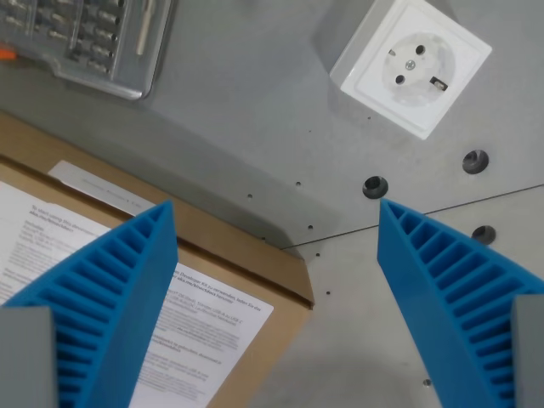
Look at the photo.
Point column 23, row 181 is at a depth of 0.30 m.
Point column 342, row 101 appears at a camera distance of 0.34 m.
The camera depth at point column 199, row 84 is 0.34 m.
Comparing how far point column 459, row 183 and point column 281, row 387 are from the camera, the nearer is point column 459, row 183.
For point column 323, row 373 versus point column 135, row 178, closer to the camera is point column 135, row 178.
